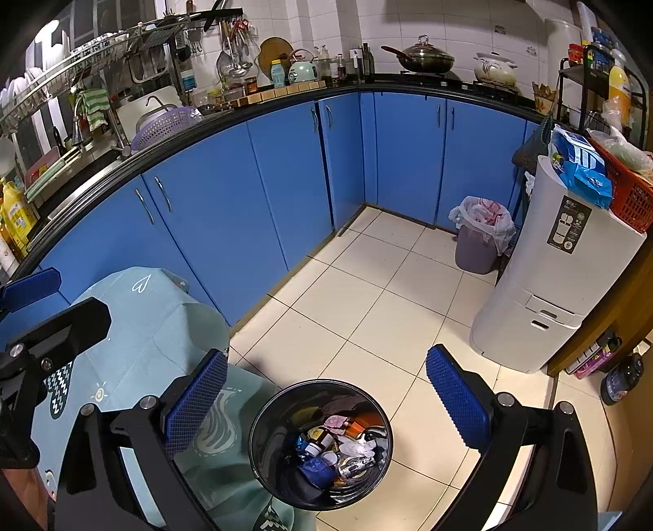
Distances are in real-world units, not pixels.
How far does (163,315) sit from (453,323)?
989mm

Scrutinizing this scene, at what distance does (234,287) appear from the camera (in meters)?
0.922

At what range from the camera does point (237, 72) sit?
35.27 inches

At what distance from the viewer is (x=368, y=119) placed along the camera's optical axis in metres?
1.115

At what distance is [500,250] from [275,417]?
1086mm

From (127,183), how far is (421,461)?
1.149 m

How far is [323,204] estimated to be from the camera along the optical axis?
1188 mm

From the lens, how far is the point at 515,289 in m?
0.580

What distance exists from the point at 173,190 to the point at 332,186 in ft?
2.535

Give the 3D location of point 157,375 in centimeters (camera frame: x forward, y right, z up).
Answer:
(26.0, -22.3, -12.9)

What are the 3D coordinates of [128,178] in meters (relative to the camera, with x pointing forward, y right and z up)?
(0.448, -0.497, 0.250)

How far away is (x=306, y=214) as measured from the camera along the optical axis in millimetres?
1114

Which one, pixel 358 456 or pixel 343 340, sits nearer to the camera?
pixel 358 456

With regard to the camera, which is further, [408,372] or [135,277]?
[408,372]

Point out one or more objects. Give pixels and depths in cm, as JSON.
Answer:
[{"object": "blue cup", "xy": [318, 469], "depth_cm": 41.1}, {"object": "light teal cloth", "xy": [135, 326], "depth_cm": 32.0}, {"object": "black round trash bin", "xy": [269, 420], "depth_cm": 38.6}]

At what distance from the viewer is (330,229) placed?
132.8 cm

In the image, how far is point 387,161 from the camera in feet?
4.054

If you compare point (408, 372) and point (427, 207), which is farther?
point (427, 207)
